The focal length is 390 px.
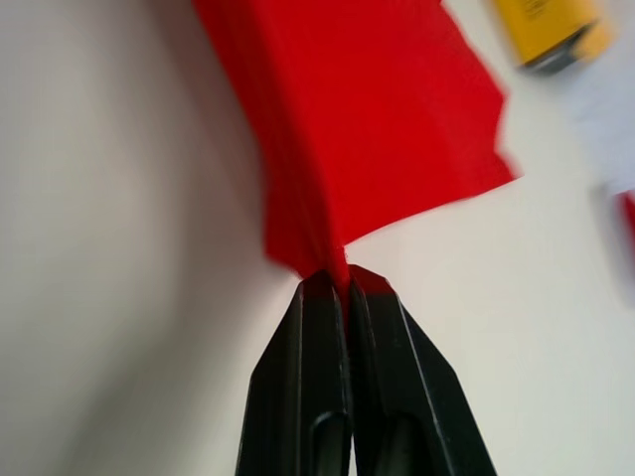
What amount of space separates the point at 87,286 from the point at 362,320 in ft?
0.215

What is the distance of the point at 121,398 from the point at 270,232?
6.3 cm

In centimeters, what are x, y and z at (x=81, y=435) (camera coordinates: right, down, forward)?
(-5.0, 4.2, 8.1)

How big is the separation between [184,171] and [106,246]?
33 mm

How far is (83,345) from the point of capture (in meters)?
0.087

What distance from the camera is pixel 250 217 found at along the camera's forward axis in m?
0.126

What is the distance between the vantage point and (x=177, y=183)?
0.115m

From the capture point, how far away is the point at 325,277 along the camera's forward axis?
8.3cm

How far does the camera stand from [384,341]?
0.066m

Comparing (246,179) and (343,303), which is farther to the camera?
(246,179)

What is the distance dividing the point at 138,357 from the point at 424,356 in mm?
67

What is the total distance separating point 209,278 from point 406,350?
65 mm

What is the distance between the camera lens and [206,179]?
12.1cm

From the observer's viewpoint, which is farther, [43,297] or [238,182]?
[238,182]

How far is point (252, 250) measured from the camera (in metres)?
0.123

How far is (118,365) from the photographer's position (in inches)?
3.53

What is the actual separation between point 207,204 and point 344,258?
0.168ft

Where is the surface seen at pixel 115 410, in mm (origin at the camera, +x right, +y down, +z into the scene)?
(-45, 39, 86)

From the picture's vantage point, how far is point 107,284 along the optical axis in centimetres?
9.4

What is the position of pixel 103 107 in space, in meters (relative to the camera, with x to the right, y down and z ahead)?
(-0.060, -0.037, 0.108)
